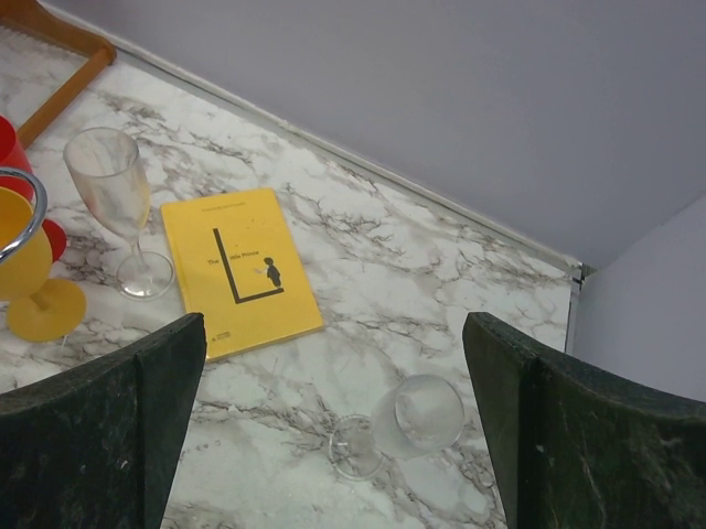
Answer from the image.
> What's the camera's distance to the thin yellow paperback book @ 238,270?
about 0.534 metres
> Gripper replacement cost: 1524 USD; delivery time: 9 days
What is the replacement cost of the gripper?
1524 USD
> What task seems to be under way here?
Possibly picking up a clear glass
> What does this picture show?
A gripper's dark jaws reach over a white marble-patterned surface holding a yellow book, clear stemmed glasses, some red and yellow items and a wooden object, with plain grey walls behind.
